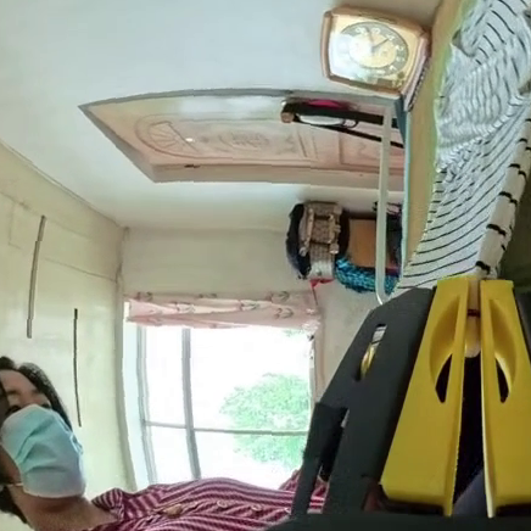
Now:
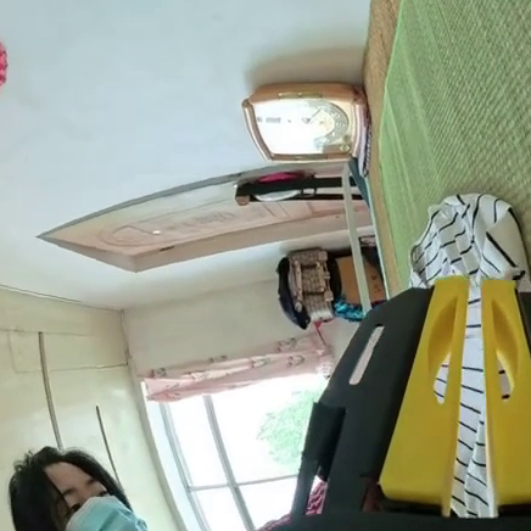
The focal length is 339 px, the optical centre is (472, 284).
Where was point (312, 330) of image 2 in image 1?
[308, 287]
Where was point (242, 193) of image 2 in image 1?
[288, 111]
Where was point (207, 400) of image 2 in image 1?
[186, 333]
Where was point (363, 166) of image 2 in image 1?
[408, 104]
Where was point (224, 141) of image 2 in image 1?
[291, 51]
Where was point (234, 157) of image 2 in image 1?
[294, 69]
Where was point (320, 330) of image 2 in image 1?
[316, 290]
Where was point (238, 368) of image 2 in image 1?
[225, 308]
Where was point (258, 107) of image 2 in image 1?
[337, 19]
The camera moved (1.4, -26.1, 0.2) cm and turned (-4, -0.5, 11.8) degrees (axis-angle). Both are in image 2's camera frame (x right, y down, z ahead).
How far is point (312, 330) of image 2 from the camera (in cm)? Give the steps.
Match in image 1: (308, 287)
Lens distortion: too large to triangulate
Depth by eye: about 264.4 cm
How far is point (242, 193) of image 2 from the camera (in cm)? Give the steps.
Match in image 1: (288, 111)
Lens distortion: too large to triangulate
Depth by eye: about 109.5 cm
